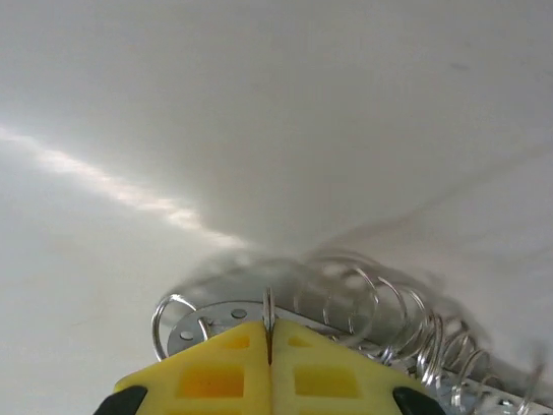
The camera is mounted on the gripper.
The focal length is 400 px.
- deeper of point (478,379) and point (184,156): point (478,379)
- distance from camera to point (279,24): 0.082 metres
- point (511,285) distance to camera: 0.121 metres
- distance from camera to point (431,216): 0.108 metres
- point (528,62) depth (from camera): 0.089 metres
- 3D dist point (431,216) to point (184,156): 0.066 metres
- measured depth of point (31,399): 0.139 metres
